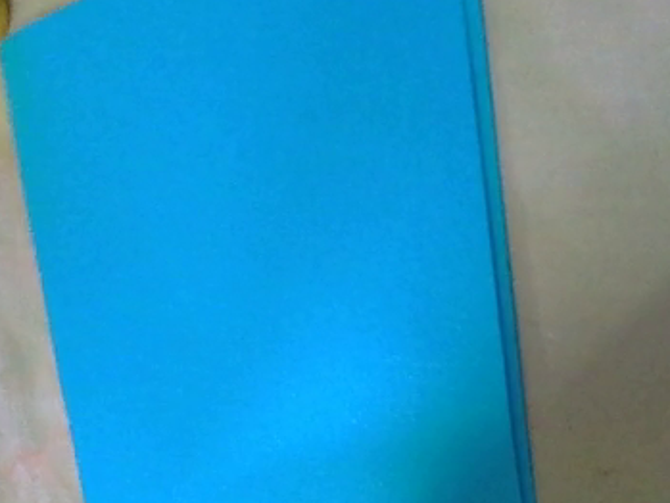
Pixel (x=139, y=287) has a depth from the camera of 12.2 centimetres.
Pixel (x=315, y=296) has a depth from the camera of 9.3 centimetres.
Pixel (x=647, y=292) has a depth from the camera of 6.4 centimetres.
